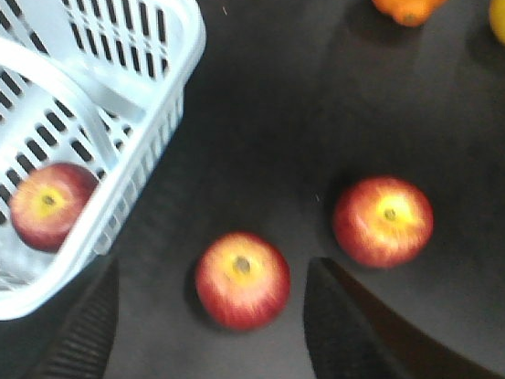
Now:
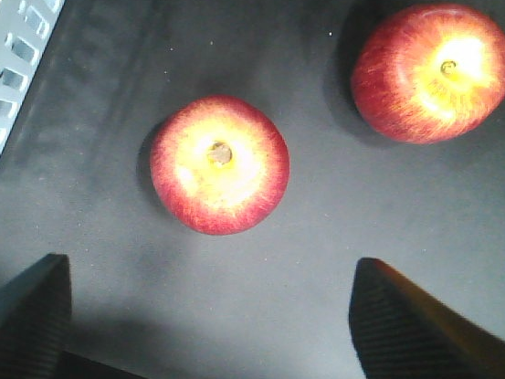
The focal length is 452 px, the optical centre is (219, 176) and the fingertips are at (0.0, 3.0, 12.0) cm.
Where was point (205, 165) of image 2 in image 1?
[232, 272]
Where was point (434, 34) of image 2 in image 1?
[375, 193]
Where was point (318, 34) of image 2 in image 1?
[309, 197]
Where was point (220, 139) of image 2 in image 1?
[242, 256]
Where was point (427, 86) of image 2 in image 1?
[375, 224]
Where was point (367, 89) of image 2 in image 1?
[341, 229]
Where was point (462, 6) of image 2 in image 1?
[393, 177]
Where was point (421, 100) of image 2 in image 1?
[373, 233]
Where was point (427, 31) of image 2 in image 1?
[371, 191]
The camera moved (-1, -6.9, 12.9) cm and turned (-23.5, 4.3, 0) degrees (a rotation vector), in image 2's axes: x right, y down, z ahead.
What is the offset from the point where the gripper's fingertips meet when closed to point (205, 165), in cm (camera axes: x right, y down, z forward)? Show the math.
Match in image 1: (232, 272)
Lens distortion: small
Without the rotation = (232, 272) rotated by (23.5, -4.3, 0) degrees = (198, 84)
Parallax in y = 84 − 165 = -81 px
Pixels from centre = 84 − 176 = -92 px
Depth = (focal length × move down − pixels from centre × move ahead) ÷ parallax = (452 × (-6.9) − (-92) × 12.9) ÷ (-81) = (-3118.8 − (-1186.8)) ÷ (-81) = -1932 ÷ (-81) = 23.9 cm
Right of the camera = (x − centre x) × depth ÷ focal length = (205 − 219) × 23.9 ÷ 452 = -0.7 cm
Down from the camera = (y − centre y) × depth ÷ focal length = (165 − 176) × 23.9 ÷ 452 = -0.6 cm
From the fingertips = (right, down, depth) − fingertips = (-0.7, -0.6, 23.9) − (0.0, 3.0, 12.0) = (-0.7, -3.6, 11.9) cm
Is that point where the fingertips would close? no
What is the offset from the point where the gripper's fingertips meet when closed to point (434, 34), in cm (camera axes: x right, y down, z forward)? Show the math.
Match in image 1: (375, 193)
Lens distortion: small
Without the rotation = (375, 193) rotated by (23.5, -4.3, 0) degrees = (347, 1)
Parallax in x = 347 − 434 = -87 px
Pixels from centre = 347 − 219 = 128 px
Depth = (focal length × move right − pixels from centre × move ahead) ÷ parallax = (452 × (-1) − 128 × 12.9) ÷ (-87) = (-452 − 1651.2) ÷ (-87) = -2103.2 ÷ (-87) = 24.2 cm
Right of the camera ≈ 11.3 cm
Down from the camera ≈ -7.5 cm
From the fingertips = (right, down, depth) − fingertips = (11.3, -7.5, 24.2) − (0.0, 3.0, 12.0) = (11.3, -10.5, 12.2) cm
Is that point where the fingertips would close? no
